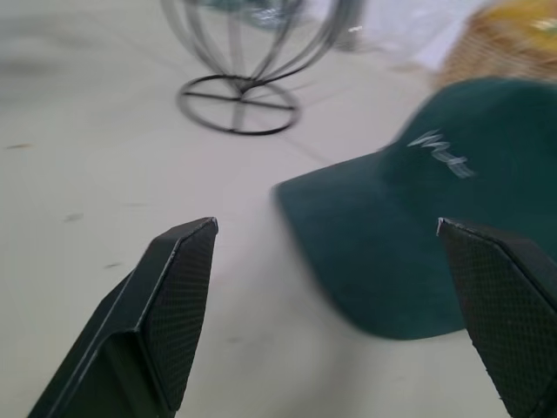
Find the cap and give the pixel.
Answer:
[419, 210]

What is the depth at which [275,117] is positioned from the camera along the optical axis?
38.4cm

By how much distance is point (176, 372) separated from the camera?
0.069 m

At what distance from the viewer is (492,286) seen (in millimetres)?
75

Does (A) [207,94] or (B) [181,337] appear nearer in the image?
(B) [181,337]

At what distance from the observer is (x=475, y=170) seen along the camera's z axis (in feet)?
0.717

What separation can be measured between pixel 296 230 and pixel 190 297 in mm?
177

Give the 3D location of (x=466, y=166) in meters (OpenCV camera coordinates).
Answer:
(0.124, -0.027, 0.221)

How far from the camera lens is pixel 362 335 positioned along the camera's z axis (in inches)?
7.96

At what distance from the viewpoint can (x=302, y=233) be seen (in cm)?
24.6

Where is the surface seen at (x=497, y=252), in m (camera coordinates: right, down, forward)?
(0.048, 0.009, 0.073)

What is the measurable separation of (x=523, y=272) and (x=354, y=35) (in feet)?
1.972

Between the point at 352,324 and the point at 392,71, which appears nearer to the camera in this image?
the point at 352,324

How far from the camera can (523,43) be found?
1.426 feet

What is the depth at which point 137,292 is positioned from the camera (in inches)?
2.47

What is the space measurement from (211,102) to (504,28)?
15.86 inches

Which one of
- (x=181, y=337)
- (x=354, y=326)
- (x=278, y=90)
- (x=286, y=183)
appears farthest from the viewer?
(x=278, y=90)
